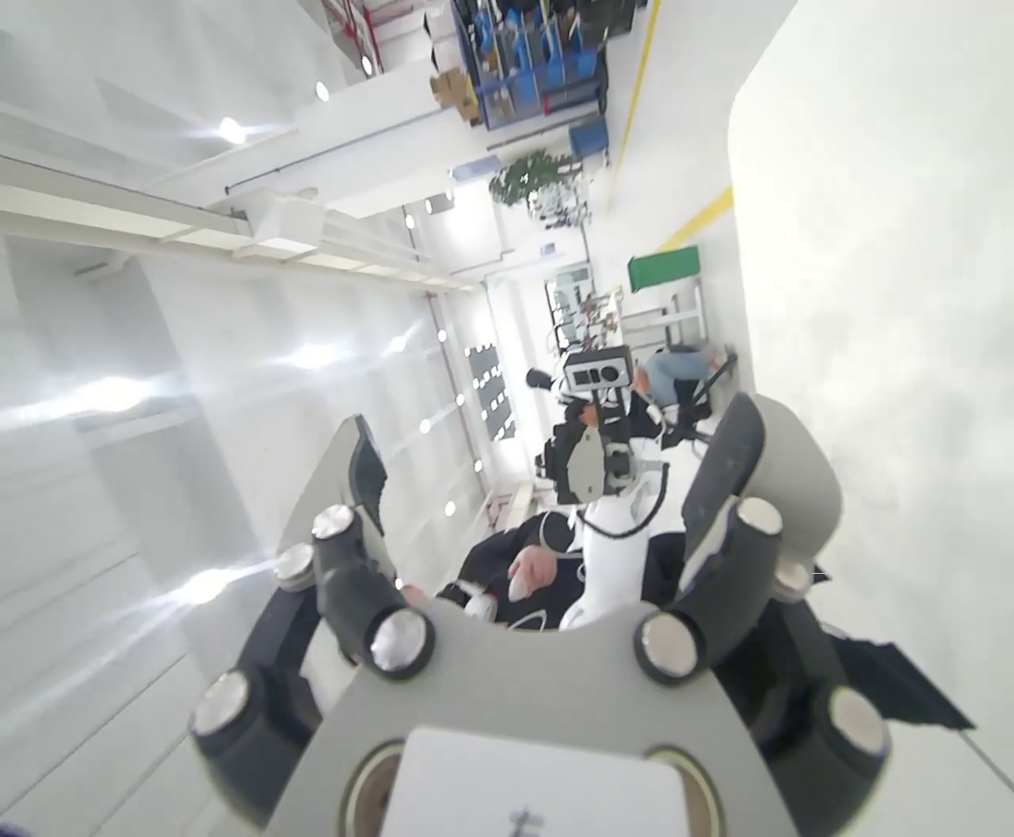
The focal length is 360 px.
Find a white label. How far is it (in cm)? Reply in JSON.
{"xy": [459, 783], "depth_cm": 4.5}
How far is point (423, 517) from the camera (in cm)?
606.3
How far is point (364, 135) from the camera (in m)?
4.41
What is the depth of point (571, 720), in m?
0.05
